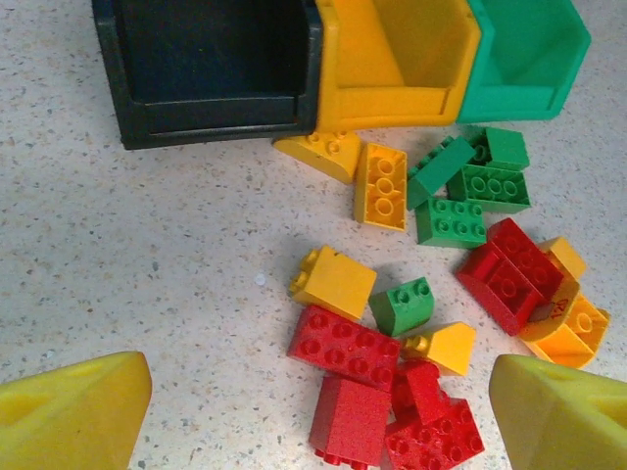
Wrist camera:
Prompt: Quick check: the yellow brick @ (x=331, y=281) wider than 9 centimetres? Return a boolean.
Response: False

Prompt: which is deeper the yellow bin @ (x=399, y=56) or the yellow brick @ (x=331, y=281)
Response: The yellow bin.

